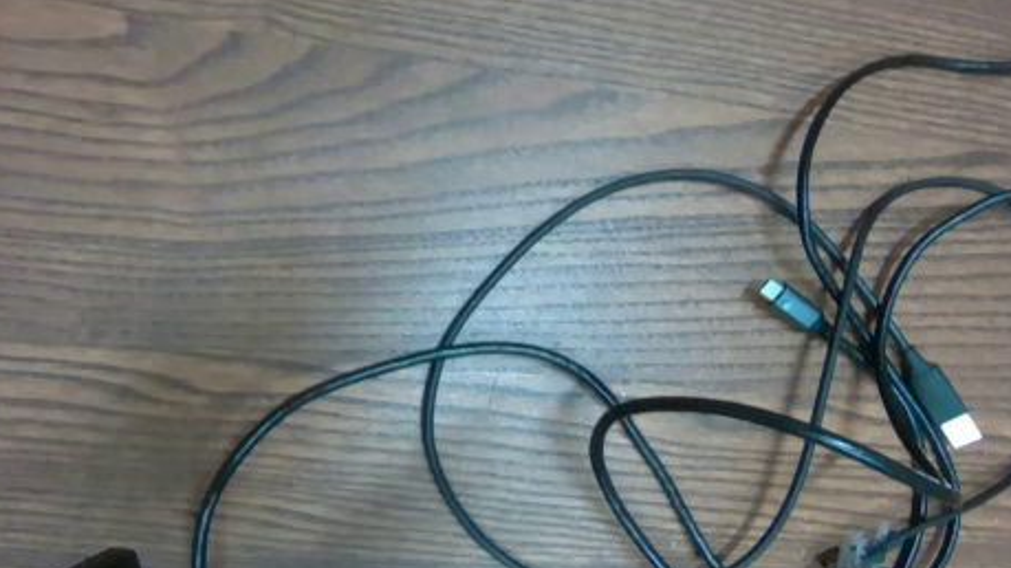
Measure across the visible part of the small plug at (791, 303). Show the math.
Real size ≈ 3.4 cm
Edge pixels: (764, 282), (824, 330)
Size in the image = √((824 - 764)² + (330 - 282)²) = 77 px
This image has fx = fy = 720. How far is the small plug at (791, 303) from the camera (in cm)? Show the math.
Depth = focal length × real size / size in the image = 720 × 3.4 / 77 = 31.8 cm
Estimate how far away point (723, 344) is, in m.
0.297
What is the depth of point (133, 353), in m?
0.255
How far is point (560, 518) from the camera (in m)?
0.281
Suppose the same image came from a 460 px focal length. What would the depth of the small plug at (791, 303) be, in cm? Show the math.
Depth = focal length × real size / size in the image = 460 × 3.4 / 77 = 20.3 cm
